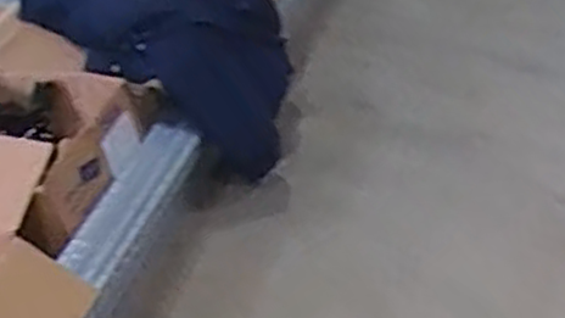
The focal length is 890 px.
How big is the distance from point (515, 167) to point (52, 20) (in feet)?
3.017

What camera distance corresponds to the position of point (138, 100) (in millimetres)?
1547

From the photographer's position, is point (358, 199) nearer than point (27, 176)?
No

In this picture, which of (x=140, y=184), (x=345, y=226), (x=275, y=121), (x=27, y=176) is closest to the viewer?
(x=27, y=176)

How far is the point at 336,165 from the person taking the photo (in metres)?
1.655

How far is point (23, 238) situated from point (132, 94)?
42.9 centimetres

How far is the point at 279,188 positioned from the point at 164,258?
0.324 meters

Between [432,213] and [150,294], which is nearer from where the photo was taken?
[150,294]

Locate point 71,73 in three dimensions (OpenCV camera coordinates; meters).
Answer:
(-0.364, -0.147, 1.524)

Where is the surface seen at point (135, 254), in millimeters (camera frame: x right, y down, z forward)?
(-214, 139, 1299)

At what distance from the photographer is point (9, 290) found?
3.686 feet

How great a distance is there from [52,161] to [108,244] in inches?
5.61

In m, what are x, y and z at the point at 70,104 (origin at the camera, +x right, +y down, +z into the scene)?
(-0.360, -0.093, 1.500)

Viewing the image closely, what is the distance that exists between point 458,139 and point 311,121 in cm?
28.5

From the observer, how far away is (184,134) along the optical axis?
1538 mm

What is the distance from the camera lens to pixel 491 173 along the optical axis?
1624 millimetres

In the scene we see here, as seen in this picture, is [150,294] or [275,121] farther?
[275,121]

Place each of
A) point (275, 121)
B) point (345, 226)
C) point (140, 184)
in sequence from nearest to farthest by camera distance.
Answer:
point (140, 184), point (345, 226), point (275, 121)

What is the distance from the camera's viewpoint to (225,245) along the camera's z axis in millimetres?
1425

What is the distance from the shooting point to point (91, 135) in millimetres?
1287

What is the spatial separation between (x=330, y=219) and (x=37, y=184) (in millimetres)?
550

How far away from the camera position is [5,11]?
182.5 centimetres

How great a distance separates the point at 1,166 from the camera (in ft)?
4.165
